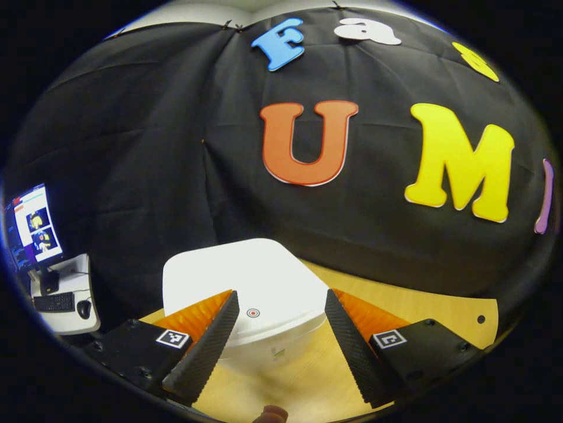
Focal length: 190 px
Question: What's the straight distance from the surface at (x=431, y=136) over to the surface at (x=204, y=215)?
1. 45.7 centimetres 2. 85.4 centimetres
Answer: 2

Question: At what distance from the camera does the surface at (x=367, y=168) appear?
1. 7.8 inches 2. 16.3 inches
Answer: 2

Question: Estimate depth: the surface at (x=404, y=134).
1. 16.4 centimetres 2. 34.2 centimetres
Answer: 2

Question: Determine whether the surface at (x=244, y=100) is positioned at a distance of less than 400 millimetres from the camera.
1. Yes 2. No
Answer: 2

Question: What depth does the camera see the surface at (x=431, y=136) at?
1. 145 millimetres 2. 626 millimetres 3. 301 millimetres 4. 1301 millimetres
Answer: 3

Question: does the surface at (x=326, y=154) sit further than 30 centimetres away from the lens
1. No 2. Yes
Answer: 2

